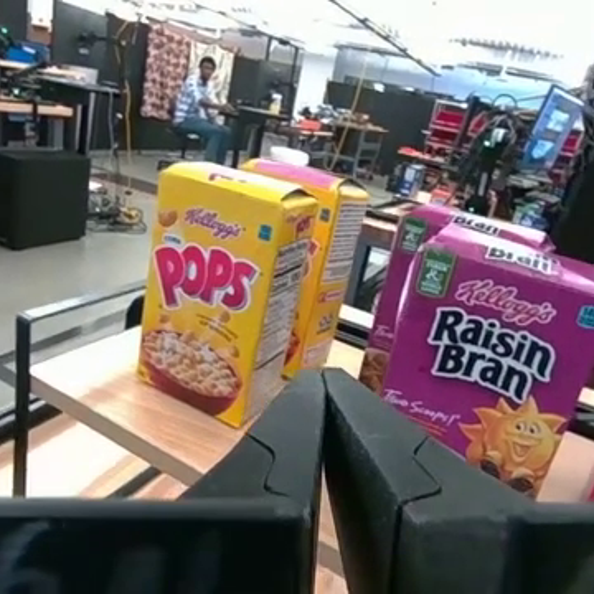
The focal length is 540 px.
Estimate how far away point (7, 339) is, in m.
2.369
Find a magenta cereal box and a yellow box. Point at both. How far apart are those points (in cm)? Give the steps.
Magenta cereal box: at (507, 314), depth ≈ 21.4 cm
Yellow box: at (235, 215), depth ≈ 26.2 cm
Offset across the image ≈ 12.2 cm
Depth offset = 26.2 - 21.4 = 4.8 cm
Total distance = sqrt(offset across the image^2 + depth offset^2) = sqrt(12.2^2 + 4.8^2) = 13.1 cm
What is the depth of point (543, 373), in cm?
21.3
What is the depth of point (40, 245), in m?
3.517
